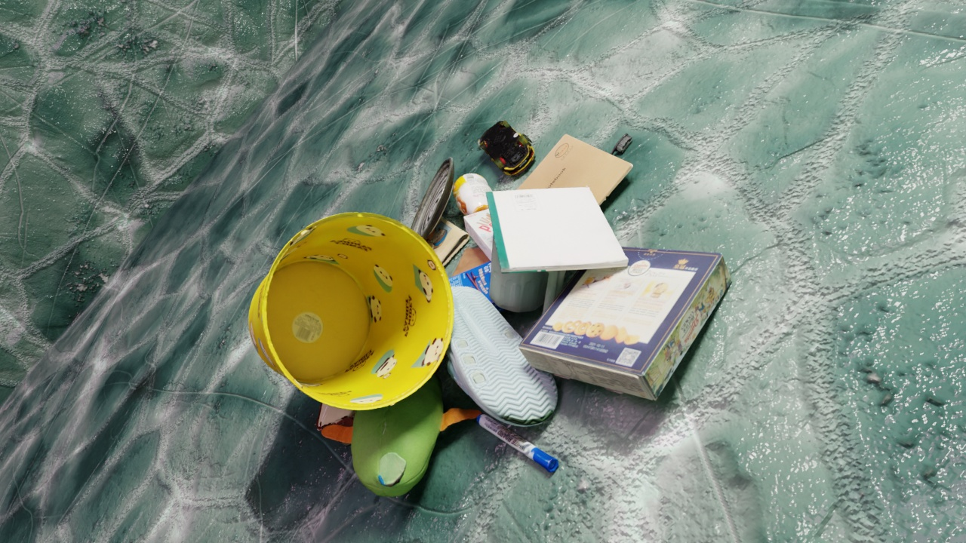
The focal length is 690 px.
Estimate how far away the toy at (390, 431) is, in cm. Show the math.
Edge pixels: (373, 492), (475, 409)
True size: about 17.7 cm
Apparent size = sqrt((475 - 373)^2 + (492 - 409)^2) = 132 px
Depth = focal length * true size / apparent size = 690 * 17.7 / 132 = 92.5 cm
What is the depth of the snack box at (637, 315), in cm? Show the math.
Edge pixels: (520, 350), (723, 258)
True size: about 25.2 cm
Apparent size = sqrt((723 - 520)^2 + (350 - 258)^2) = 223 px
Depth = focal length * true size / apparent size = 690 * 25.2 / 223 = 78.0 cm
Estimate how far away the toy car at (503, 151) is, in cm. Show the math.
Edge pixels: (489, 127), (528, 168)
True size: about 9.9 cm
Apparent size = sqrt((528 - 489)^2 + (168 - 127)^2) = 57 px
Depth = focal length * true size / apparent size = 690 * 9.9 / 57 = 119.8 cm
